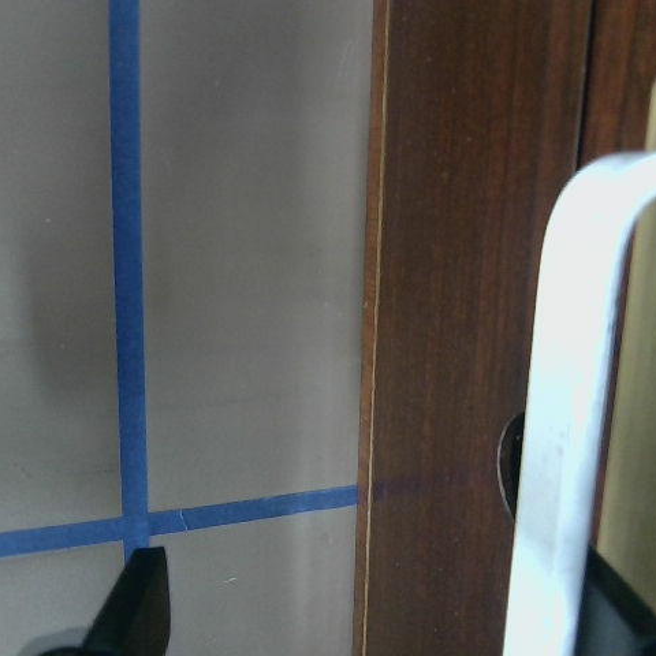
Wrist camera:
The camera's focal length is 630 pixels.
Operator: How far is it from the fingertips to the pale metal handle @ (563, 412)?
Options: 0.020 m | 0.068 m | 0.037 m | 0.011 m
Robot: 0.068 m
